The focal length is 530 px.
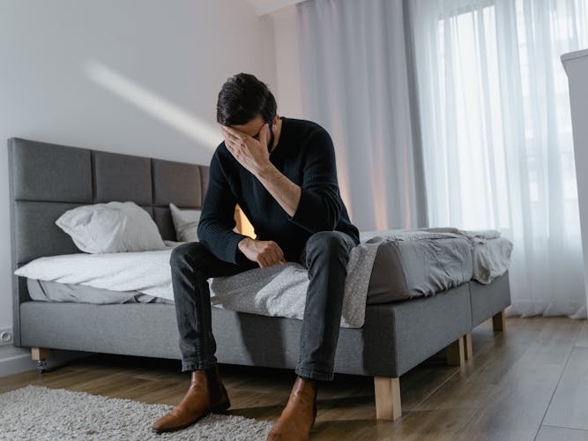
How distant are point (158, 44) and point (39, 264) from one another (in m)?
1.82

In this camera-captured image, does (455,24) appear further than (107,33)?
Yes

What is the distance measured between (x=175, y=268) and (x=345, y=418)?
715 mm

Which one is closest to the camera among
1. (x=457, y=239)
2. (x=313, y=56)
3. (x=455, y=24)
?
(x=457, y=239)

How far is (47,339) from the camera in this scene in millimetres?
2491

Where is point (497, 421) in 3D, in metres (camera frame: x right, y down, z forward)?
(0.58, 0.57, 1.50)

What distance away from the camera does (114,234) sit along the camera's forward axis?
2.62 m

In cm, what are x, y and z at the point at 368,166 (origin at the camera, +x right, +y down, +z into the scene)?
(60, -44, 424)

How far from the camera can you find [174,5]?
3.81 meters

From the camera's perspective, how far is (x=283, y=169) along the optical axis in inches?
69.6

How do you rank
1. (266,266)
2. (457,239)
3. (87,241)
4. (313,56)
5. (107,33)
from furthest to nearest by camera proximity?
1. (313,56)
2. (107,33)
3. (87,241)
4. (457,239)
5. (266,266)

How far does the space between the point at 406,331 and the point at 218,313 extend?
696 millimetres

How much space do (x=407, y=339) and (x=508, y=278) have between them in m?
1.72

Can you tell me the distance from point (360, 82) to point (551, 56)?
4.76 ft

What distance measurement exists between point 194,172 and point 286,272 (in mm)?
2081

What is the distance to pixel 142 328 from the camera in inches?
85.7

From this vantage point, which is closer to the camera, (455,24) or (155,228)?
(155,228)

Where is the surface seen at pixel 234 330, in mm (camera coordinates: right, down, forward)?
(-215, 394, 1900)

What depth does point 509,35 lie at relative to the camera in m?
3.60

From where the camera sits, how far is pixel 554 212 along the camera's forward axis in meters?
3.41

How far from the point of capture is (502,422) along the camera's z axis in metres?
1.48

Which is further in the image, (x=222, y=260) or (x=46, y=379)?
(x=46, y=379)

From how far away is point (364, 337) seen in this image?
5.27 ft
